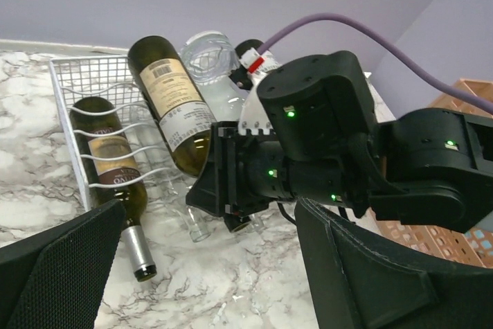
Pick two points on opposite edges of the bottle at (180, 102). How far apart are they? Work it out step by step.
True size ≈ 7.0 cm
Endpoints: (152, 116), (200, 93)
Size in pixels = √((200 - 152)² + (116 - 93)²) = 53 px
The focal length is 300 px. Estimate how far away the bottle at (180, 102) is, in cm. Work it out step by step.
Depth = focal length · true size / size in pixels = 300 · 7.0 / 53 = 39.6 cm
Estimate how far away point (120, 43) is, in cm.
67.3
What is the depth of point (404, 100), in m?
0.888
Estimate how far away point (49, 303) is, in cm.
8.4
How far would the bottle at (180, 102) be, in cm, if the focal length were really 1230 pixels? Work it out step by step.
Depth = focal length · true size / size in pixels = 1230 · 7.0 / 53 = 162.5 cm
